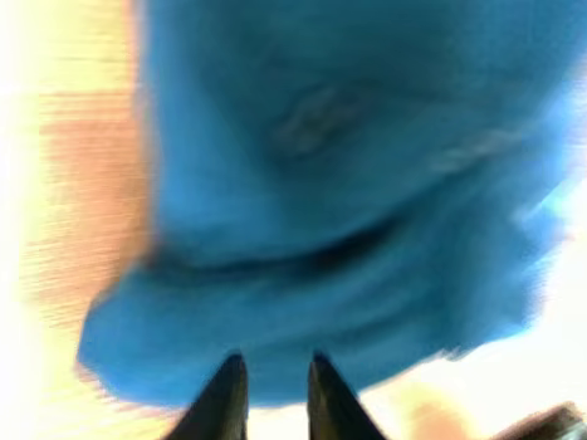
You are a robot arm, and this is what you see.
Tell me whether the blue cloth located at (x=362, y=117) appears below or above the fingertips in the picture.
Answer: above
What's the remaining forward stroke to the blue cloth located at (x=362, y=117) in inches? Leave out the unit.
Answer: 4.8
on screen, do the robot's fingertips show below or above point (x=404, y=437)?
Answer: above
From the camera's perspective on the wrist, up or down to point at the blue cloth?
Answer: up
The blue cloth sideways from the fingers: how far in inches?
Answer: right 1.5
